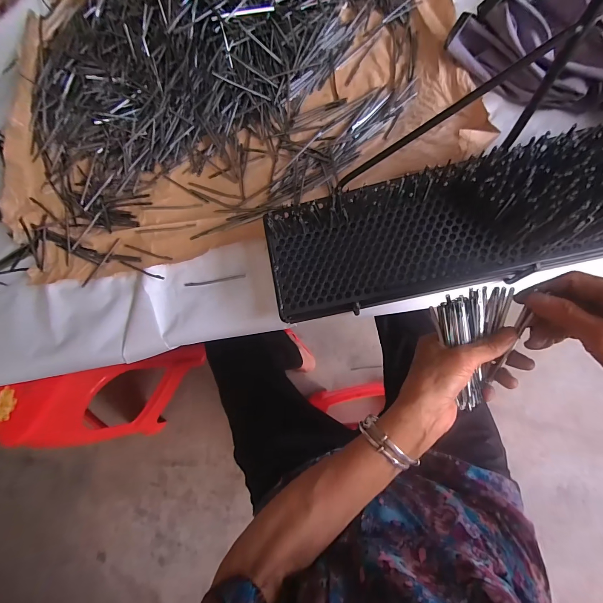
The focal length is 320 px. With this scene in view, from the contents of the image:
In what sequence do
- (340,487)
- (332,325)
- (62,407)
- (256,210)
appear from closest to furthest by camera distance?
(340,487) → (256,210) → (62,407) → (332,325)

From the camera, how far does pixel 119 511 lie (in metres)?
1.075

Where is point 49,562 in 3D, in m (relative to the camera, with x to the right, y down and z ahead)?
(-0.885, 0.918, 1.121)

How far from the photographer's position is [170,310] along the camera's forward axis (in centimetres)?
51.3

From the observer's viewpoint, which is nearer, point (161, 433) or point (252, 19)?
point (252, 19)

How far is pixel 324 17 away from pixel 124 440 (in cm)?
123.9

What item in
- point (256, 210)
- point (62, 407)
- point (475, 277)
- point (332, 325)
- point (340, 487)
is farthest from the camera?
point (332, 325)

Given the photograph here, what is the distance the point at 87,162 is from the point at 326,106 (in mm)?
438

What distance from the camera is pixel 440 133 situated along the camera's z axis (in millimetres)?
465

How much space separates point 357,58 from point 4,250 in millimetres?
719

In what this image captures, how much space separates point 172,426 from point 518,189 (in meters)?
1.106

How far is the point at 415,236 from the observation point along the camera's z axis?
0.391 meters

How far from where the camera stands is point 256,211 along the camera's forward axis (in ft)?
1.702

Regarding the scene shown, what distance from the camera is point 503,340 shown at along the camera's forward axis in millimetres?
305

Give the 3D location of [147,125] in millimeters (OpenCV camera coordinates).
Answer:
(-266, -305, 552)

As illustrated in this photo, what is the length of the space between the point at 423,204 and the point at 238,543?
42.4cm

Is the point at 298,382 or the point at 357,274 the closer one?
the point at 357,274

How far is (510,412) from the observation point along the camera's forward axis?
0.983 metres

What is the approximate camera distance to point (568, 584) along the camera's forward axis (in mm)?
832

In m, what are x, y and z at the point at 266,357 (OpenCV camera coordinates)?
(-0.073, 0.119, 0.670)

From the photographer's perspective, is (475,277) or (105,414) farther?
(105,414)

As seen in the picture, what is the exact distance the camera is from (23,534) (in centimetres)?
115.8

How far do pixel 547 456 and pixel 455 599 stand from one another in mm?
906
